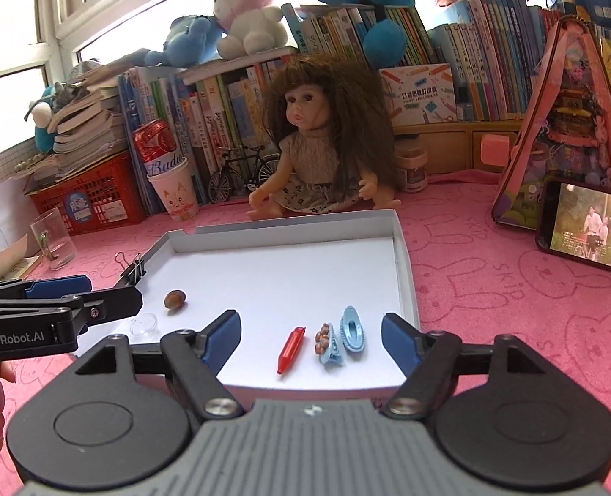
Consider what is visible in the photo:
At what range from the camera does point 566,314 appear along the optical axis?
194 mm

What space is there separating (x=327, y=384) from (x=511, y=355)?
15.3 centimetres

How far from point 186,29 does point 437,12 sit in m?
0.49

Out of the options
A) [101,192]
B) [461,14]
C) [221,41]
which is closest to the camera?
[461,14]

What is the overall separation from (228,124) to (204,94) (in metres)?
0.08

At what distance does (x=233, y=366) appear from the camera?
23.6 cm

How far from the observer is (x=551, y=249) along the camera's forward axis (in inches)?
10.31

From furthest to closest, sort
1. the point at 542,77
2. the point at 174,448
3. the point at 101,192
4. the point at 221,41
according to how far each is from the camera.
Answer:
the point at 101,192, the point at 221,41, the point at 542,77, the point at 174,448

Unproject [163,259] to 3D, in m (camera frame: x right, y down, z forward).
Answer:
(-0.192, 0.016, 0.395)

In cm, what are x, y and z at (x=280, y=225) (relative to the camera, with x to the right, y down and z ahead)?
(-3.0, -2.7, 37.6)

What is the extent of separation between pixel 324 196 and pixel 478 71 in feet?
1.10

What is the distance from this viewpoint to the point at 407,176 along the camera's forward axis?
0.44 meters

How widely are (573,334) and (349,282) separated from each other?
214mm

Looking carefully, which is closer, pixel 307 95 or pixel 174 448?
pixel 174 448

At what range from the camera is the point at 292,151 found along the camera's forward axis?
0.45 meters

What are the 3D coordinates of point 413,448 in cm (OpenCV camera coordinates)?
(1.8, 3.5, 4.4)

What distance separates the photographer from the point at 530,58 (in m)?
0.38

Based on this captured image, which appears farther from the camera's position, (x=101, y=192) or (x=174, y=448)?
(x=101, y=192)

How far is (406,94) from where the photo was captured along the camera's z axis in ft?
1.44

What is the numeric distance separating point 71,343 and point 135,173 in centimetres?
54.8

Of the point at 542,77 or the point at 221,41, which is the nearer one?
the point at 542,77

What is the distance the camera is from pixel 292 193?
479 mm

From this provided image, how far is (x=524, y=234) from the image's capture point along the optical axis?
0.997 ft
